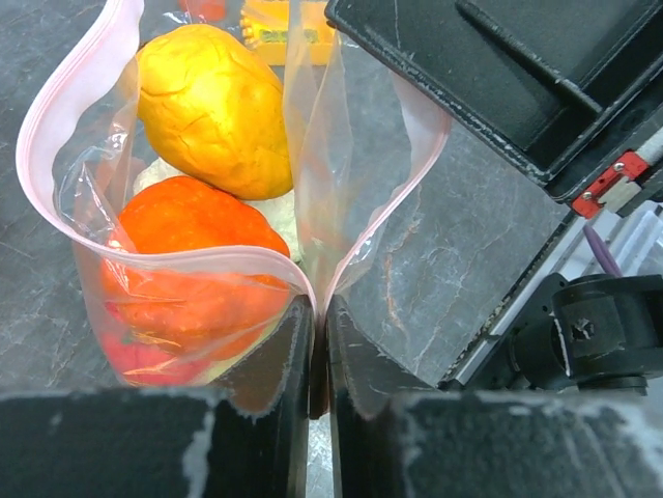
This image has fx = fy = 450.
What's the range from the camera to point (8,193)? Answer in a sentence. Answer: Looking through the camera, point (8,193) is about 0.37 meters away.
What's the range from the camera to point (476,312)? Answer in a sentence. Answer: Looking through the camera, point (476,312) is about 0.45 meters away.
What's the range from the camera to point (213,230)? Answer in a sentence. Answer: Looking through the camera, point (213,230) is about 0.18 meters away.
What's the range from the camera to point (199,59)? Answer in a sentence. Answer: Looking through the camera, point (199,59) is about 0.18 meters away.
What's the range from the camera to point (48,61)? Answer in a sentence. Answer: Looking through the camera, point (48,61) is about 0.43 meters away.
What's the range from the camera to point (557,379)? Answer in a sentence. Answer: Looking through the camera, point (557,379) is about 0.37 meters away.
